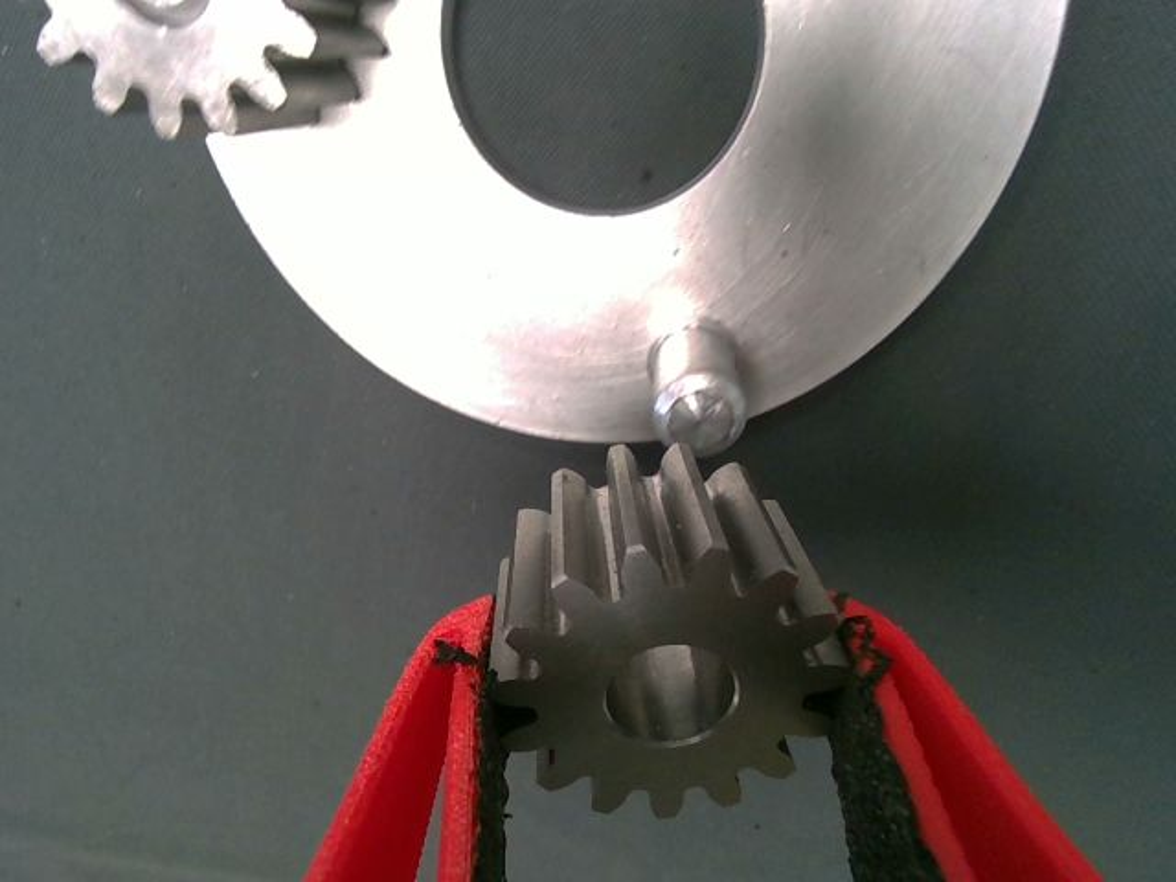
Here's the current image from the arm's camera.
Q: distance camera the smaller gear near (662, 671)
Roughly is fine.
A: 9 cm, roughly.
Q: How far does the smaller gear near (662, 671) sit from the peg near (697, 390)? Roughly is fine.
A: Somewhere around 4 cm.
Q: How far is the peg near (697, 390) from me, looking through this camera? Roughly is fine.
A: 11 cm or so.
